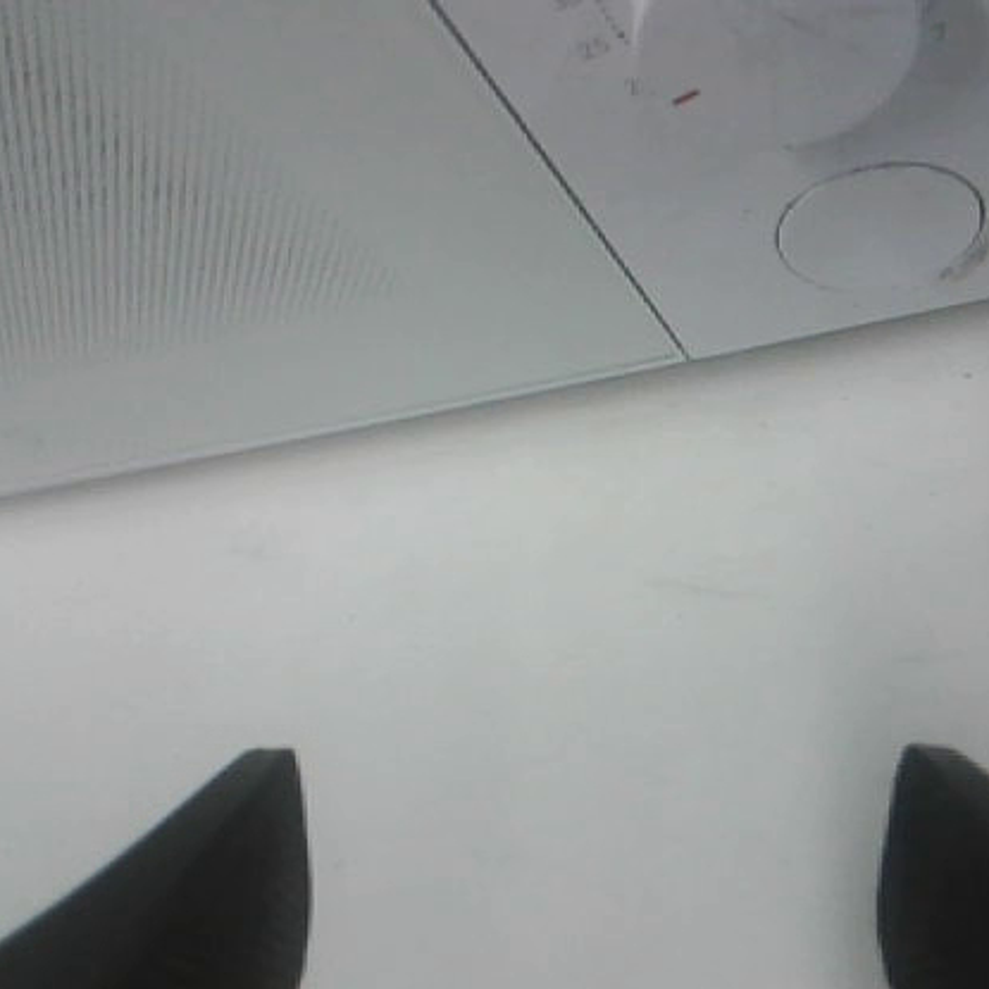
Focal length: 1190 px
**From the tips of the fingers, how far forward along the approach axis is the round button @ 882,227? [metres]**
0.113m

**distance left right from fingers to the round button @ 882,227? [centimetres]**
right 5.4cm

